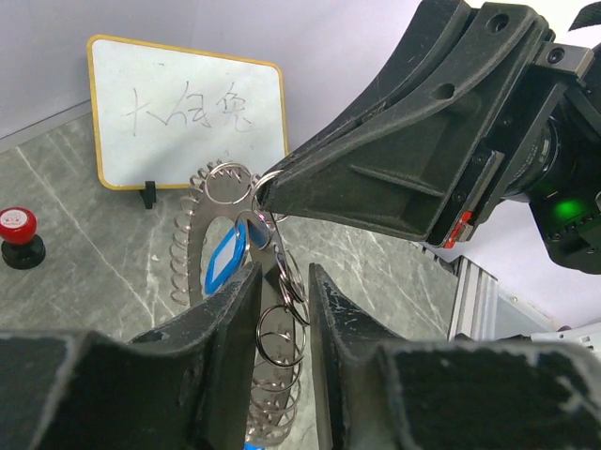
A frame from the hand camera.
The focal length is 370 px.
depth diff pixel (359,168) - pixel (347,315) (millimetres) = 54
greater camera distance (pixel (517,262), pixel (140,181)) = pixel (517,262)
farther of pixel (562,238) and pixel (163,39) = pixel (163,39)
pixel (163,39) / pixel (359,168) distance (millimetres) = 684
